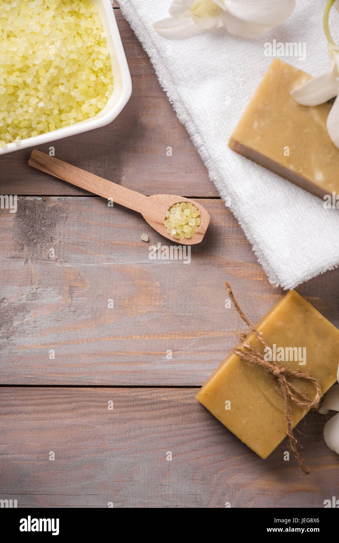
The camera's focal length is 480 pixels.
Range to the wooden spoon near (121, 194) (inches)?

Roughly 11.6 in.

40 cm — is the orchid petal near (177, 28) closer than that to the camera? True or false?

True.

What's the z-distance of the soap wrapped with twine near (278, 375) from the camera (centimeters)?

Roughly 27.3 cm.

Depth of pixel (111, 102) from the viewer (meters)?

Roughly 0.280 m.

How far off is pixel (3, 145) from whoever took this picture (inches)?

Roughly 10.6 in.

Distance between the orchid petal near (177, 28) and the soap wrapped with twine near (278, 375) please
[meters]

Roughly 0.205 m.

